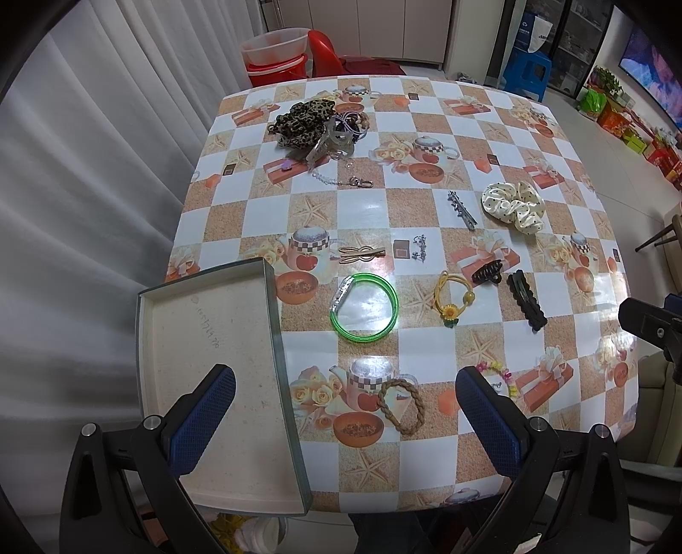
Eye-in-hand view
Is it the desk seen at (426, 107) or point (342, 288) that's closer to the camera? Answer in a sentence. Point (342, 288) is closer to the camera.
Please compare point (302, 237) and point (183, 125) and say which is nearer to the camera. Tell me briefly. Point (302, 237), I think.
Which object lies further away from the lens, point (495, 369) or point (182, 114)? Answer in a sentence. Point (182, 114) sits farther back.
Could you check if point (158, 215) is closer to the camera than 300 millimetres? no
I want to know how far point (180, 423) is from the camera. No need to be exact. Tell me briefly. Depth: 66 millimetres.
